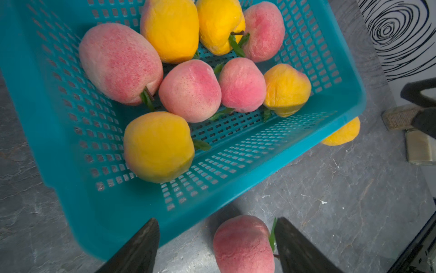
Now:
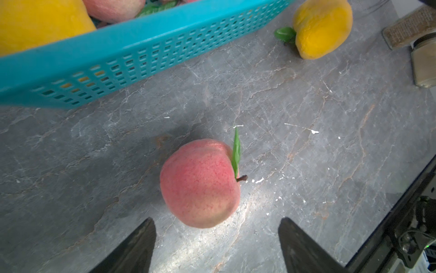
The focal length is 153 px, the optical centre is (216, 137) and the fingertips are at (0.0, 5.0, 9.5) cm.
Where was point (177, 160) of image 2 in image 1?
[232, 238]
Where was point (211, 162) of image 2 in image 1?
[260, 247]
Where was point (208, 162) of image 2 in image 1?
[258, 247]
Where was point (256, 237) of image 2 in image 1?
out of view
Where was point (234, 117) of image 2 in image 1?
[264, 188]
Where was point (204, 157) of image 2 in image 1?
[255, 241]
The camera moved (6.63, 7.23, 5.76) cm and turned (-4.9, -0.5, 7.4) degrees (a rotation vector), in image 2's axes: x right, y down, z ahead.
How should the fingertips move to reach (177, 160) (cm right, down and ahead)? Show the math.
Same point in image 1: (232, 238)
Lens distortion: small
Corrected for the turn = (232, 238) rotated by (4.9, 0.5, -7.4) degrees = (244, 218)
Shift in x = 244 - 177 = 67 px
Pixels from centre = 244 - 216 = 28 px
Depth = (focal length · move right - pixels from centre · move ahead) / shift = (153 · 6.63 - 28 · 5.76) / 67 = (1014.39 - 161.28) / 67 = 853.11 / 67 = 12.7 cm
Right of the camera ≈ -3.3 cm
Down from the camera ≈ 1.7 cm
From the fingertips = (right, down, depth) - fingertips = (-3.3, 1.7, 12.7) - (0.0, 5.0, 9.5) = (-3.3, -3.3, 3.2) cm
Between the fingers? no
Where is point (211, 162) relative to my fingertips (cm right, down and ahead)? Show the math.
Same point in image 1: (260, 247)
Lens distortion: small
Corrected for the turn = (260, 247) rotated by (4.9, 0.5, -7.4) degrees = (271, 222)
Shift in x = 271 - 211 = 60 px
Pixels from centre = 271 - 216 = 55 px
Depth = (focal length · move right - pixels from centre · move ahead) / shift = (153 · 6.63 - 55 · 5.76) / 60 = (1014.39 - 316.8) / 60 = 697.59 / 60 = 11.6 cm
Right of the camera ≈ -0.4 cm
Down from the camera ≈ 1.7 cm
From the fingertips = (right, down, depth) - fingertips = (-0.4, 1.7, 11.6) - (0.0, 5.0, 9.5) = (-0.4, -3.3, 2.1) cm
Between the fingers? no
